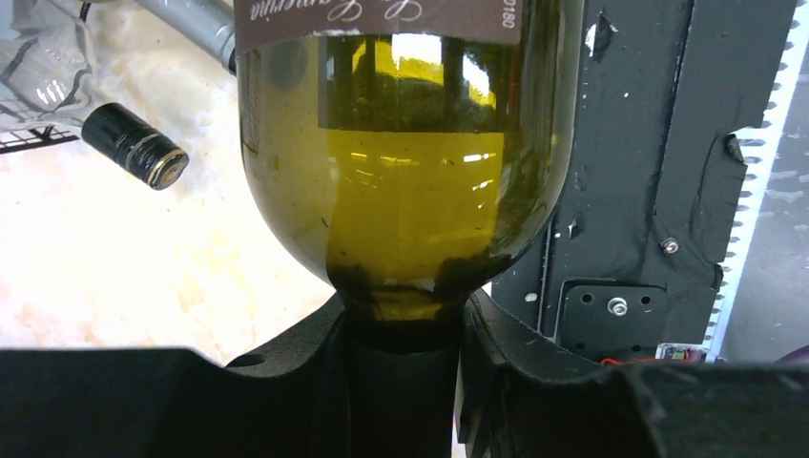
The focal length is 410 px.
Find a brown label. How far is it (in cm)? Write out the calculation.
Pixel: (274, 21)
Edges: (236, 27), (520, 27)
Size in pixels = 520 - 236 = 284 px
Physical size ≈ 5.8 cm
Distance from the camera = focal length * physical size / size in pixels = 410 * 5.8 / 284 = 8.4 cm
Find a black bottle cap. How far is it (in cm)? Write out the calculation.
Pixel: (116, 133)
Edges: (121, 165), (148, 125)
Size in pixels = sqrt((148 - 121)^2 + (165 - 125)^2) = 48 px
Physical size ≈ 2.7 cm
Distance from the camera = focal length * physical size / size in pixels = 410 * 2.7 / 48 = 23.1 cm
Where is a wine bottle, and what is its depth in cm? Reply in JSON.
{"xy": [51, 94], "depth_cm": 27.3}
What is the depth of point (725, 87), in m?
0.242
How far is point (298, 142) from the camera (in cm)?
8.2
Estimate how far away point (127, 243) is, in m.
0.323
